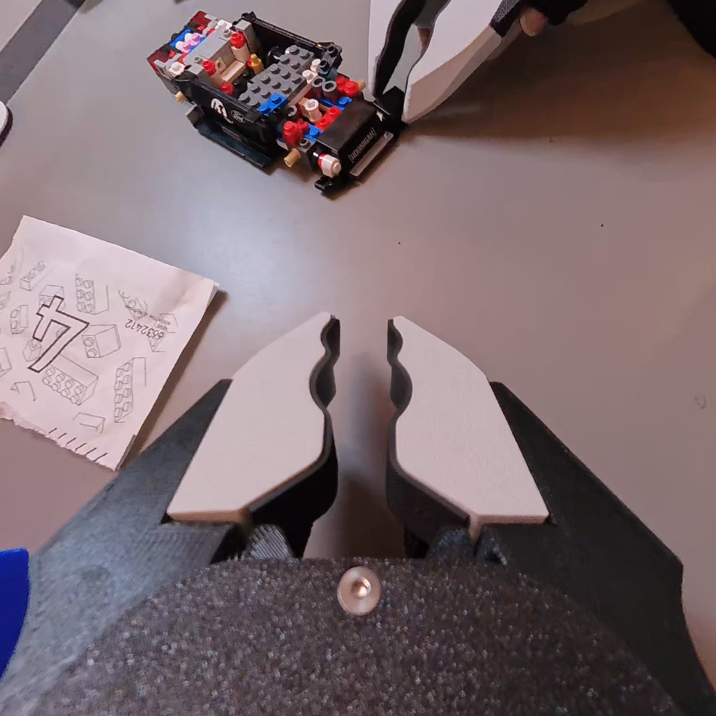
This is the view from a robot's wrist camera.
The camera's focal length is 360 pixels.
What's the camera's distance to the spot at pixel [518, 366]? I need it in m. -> The camera is 0.147 m from the spot at pixel [518, 366].
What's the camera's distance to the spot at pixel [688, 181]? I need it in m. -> The camera is 0.155 m from the spot at pixel [688, 181].
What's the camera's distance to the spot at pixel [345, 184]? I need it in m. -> The camera is 0.189 m from the spot at pixel [345, 184].
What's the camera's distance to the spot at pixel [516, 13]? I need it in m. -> The camera is 0.140 m from the spot at pixel [516, 13].
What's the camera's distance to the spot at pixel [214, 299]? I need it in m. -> The camera is 0.183 m from the spot at pixel [214, 299].
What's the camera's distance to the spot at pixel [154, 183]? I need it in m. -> The camera is 0.214 m from the spot at pixel [154, 183].
